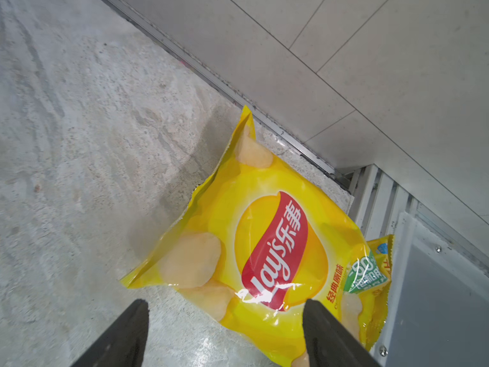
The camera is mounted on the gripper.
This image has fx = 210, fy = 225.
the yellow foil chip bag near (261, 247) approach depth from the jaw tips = 5.6 cm.
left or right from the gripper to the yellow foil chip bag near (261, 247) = Right.
